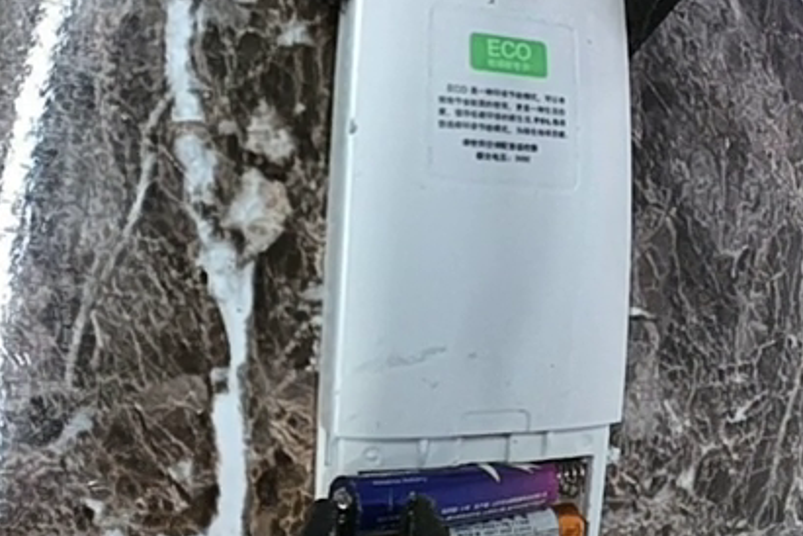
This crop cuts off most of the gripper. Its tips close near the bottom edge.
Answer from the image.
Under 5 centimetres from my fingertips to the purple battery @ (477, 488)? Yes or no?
Yes.
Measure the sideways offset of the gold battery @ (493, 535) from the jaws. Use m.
Right by 0.021 metres.
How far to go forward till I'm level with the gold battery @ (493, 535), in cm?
0.6 centimetres.
